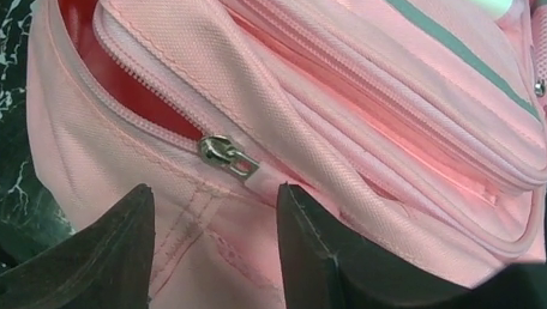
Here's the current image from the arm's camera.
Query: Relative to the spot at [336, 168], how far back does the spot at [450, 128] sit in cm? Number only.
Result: 5.1
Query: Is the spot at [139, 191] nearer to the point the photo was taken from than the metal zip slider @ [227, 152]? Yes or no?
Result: Yes.
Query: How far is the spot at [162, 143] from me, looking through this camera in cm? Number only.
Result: 15.8
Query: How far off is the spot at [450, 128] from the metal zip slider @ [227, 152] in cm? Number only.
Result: 10.0
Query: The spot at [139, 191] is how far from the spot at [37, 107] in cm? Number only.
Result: 7.4
